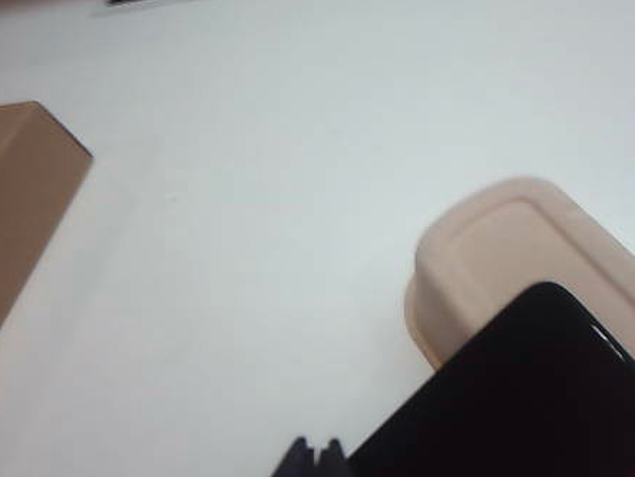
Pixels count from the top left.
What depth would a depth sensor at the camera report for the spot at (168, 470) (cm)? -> 35.2cm
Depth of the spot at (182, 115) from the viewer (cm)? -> 53.8cm
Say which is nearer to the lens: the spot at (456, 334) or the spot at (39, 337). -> The spot at (456, 334)
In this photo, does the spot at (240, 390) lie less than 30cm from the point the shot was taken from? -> No
